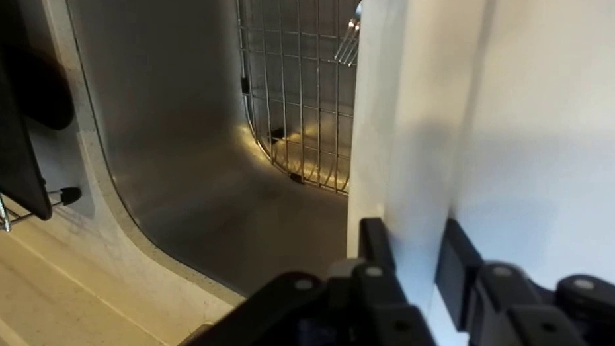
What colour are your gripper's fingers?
My gripper's fingers are black.

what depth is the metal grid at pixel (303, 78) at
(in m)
About 0.619 m.

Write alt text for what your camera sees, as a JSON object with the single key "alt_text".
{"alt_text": "A robot gripper holding a white object above a sink with a wire rack inside"}

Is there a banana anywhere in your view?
No, there isn't one.

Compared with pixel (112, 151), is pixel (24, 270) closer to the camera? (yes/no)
No.

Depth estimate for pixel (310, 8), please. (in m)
About 0.578 m.

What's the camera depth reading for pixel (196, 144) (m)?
About 0.653 m.

